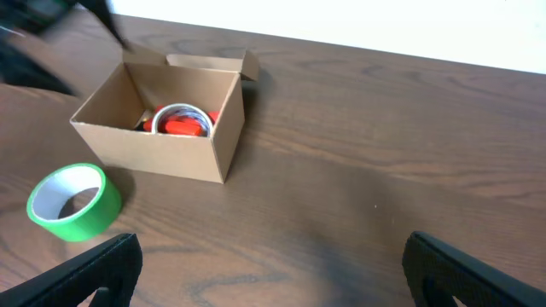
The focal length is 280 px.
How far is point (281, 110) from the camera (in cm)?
50.2
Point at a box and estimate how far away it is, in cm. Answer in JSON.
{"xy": [156, 79], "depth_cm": 44.7}
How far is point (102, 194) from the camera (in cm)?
34.1
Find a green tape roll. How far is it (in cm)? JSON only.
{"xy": [78, 177], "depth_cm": 37.6}
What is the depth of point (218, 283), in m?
0.32
